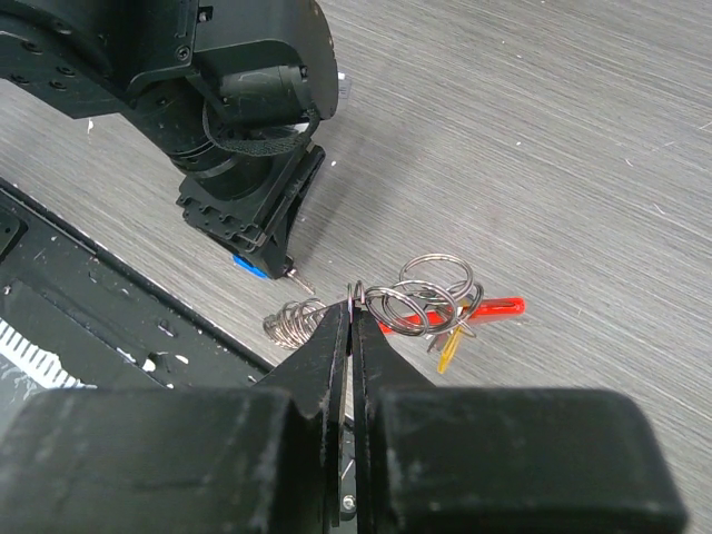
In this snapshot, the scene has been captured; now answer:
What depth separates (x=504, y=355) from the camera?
0.365 metres

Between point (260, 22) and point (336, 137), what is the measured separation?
0.243 m

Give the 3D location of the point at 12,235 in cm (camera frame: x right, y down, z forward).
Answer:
(-35.6, -3.2, 44.5)

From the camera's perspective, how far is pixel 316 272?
0.402 meters

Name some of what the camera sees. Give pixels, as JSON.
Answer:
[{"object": "yellow-headed key", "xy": [451, 349]}, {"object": "keyring", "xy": [428, 298]}]

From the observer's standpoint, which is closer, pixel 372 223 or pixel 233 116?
pixel 233 116

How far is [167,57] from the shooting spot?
0.189 metres

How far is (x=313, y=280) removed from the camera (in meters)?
0.401

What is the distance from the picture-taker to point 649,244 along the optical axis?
366 millimetres

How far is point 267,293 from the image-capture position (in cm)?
40.4

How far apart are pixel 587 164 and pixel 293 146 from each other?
0.284 metres

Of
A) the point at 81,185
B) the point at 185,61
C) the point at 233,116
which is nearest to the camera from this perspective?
the point at 185,61

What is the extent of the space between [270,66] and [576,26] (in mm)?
359

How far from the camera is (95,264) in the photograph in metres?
0.434

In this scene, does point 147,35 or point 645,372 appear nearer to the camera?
point 147,35

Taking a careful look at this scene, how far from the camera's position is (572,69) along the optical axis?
40.6 cm

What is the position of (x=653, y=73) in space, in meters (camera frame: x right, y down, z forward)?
(0.271, -0.176, 0.394)

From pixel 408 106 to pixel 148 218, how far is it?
0.282 meters
